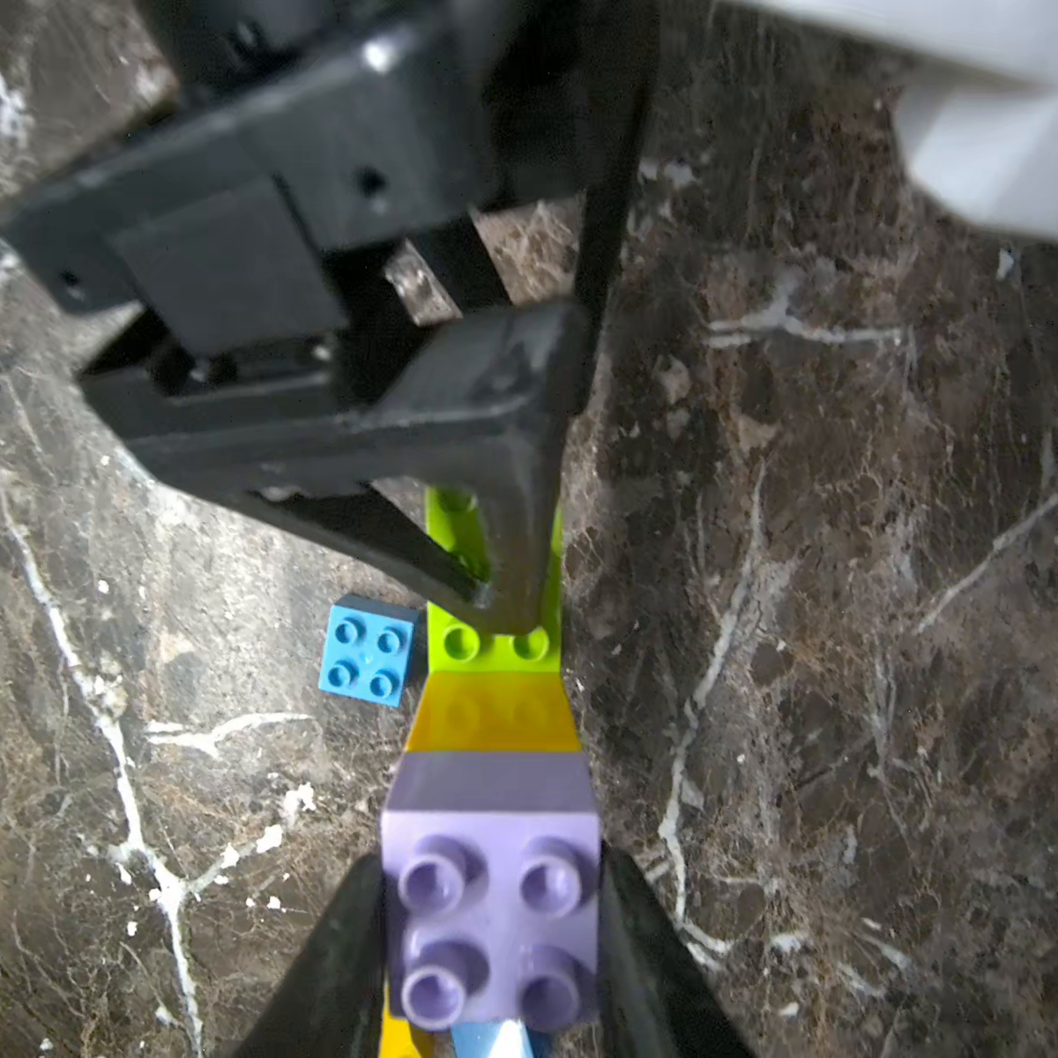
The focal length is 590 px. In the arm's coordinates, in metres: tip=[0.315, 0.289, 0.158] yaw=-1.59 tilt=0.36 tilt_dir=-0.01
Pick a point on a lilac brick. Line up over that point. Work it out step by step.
Lilac brick: pixel (487, 824)
Where the gripper would land: (485, 882)
Offset right in the image ≈ 0.000 m
Offset up in the image ≈ 0.014 m
Image right, in the arm's axes = (cos(yaw), sin(yaw)) = (cos(-1.59), sin(-1.59)) = (-0.019, -1.000)
Image up, in the arm's axes = (-sin(yaw), cos(yaw)) = (1.000, -0.019)
Move = offset right · image right + offset up · image up = 0.000 · (-0.019, -1.000) + 0.014 · (1.000, -0.019) = (0.014, 0.000) m
Goal = tip + move = (0.315, 0.289) + (0.014, 0.000) = (0.329, 0.289) m
Length of the move = √(0.014² + 0.000²) = 0.014 m
Lined up before the move (within 0.02 m)? 0.014 < 0.02, so yes
